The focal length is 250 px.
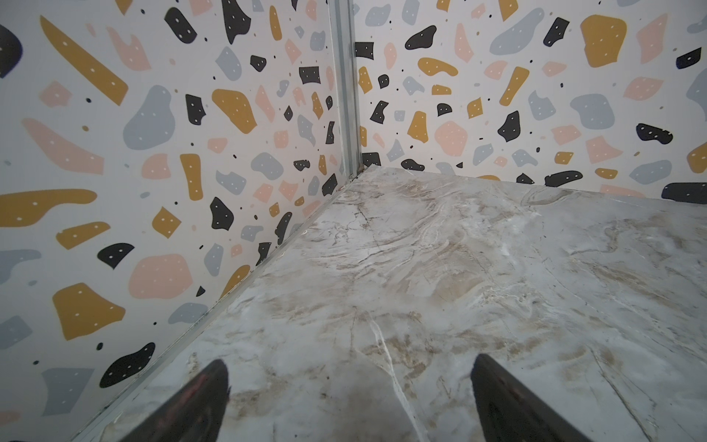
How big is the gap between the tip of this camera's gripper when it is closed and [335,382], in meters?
0.126

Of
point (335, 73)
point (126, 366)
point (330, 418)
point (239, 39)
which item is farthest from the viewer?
point (335, 73)

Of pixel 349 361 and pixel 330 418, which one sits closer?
pixel 330 418

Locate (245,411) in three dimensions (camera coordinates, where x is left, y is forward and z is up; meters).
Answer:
(0.080, 0.192, -0.129)

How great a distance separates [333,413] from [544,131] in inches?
18.69

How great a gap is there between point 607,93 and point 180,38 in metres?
0.538

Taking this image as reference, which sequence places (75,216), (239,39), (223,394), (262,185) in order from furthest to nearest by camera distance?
(262,185) > (239,39) > (75,216) > (223,394)

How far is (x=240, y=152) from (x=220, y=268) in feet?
0.488

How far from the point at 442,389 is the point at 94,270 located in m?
0.317

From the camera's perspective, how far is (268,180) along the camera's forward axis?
1.261 feet

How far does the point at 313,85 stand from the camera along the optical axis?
0.428 m

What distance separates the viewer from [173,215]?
0.276m

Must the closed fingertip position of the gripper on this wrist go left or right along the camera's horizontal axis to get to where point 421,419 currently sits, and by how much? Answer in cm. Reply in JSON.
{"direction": "right", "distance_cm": 5.2}

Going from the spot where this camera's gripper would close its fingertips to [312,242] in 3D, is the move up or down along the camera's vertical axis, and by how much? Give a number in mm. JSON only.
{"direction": "up", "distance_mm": 38}

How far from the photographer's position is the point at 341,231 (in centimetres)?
36.4

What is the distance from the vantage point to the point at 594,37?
327 millimetres

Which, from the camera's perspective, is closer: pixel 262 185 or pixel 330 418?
pixel 330 418

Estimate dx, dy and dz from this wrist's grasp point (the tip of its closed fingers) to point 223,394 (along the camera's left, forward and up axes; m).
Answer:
(0.045, -0.004, -0.004)

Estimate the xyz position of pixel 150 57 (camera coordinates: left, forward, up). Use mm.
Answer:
(188, 236, 156)

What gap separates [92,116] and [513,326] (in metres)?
0.404

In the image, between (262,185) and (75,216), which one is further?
(262,185)

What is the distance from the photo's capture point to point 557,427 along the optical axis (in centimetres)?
6.1

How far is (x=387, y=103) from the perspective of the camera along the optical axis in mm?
485

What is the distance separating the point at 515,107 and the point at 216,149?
0.449 metres

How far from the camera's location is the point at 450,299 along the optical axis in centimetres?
25.4

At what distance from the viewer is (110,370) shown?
0.250 meters

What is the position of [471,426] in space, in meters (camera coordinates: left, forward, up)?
(-0.084, 0.172, -0.125)
